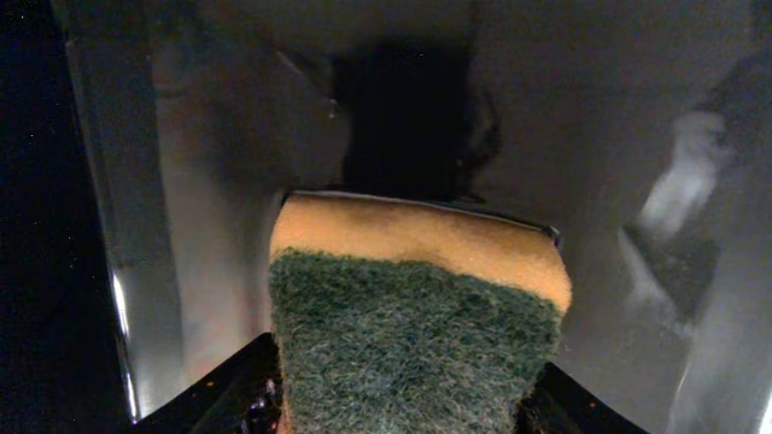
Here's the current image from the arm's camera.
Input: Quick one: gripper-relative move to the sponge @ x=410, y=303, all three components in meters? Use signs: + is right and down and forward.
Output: 0.005, -0.029, -0.016
